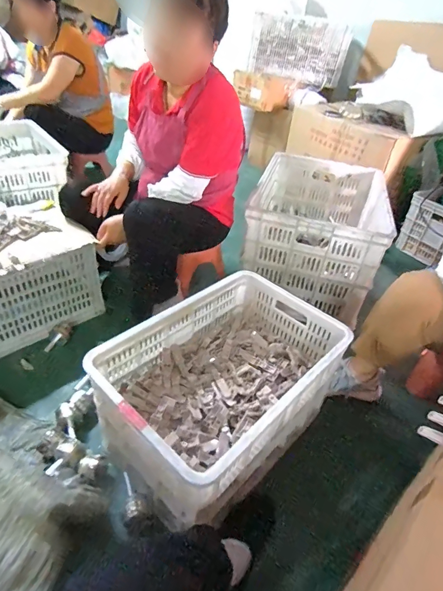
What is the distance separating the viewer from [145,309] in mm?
1316

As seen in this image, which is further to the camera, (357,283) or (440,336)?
(357,283)

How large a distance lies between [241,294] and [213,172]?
40.3cm

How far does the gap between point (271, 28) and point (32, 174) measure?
1.83 m

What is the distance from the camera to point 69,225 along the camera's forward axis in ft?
3.90

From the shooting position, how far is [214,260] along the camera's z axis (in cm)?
143.6

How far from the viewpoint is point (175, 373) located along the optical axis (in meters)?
0.94

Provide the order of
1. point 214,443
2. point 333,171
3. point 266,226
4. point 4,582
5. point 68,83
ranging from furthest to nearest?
1. point 68,83
2. point 333,171
3. point 266,226
4. point 214,443
5. point 4,582

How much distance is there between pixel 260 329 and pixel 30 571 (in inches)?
29.69

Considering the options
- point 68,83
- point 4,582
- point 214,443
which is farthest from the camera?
point 68,83

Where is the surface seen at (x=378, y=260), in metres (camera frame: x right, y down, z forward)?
(0.516, -0.115, 1.194)

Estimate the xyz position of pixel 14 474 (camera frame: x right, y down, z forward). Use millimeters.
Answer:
(-415, 358, 726)

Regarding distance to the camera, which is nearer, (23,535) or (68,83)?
(23,535)

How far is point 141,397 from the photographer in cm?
83.0

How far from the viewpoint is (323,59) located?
241.4 cm

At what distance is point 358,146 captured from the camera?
78.15 inches

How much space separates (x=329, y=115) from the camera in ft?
6.85

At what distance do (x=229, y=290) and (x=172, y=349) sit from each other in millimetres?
237

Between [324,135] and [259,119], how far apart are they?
2.326 feet

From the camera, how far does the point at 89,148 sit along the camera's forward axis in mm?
2217

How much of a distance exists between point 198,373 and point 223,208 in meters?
0.64

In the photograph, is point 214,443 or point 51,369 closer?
point 214,443

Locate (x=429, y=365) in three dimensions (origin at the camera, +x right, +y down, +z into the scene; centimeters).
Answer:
(66.2, 22.3, 115.0)
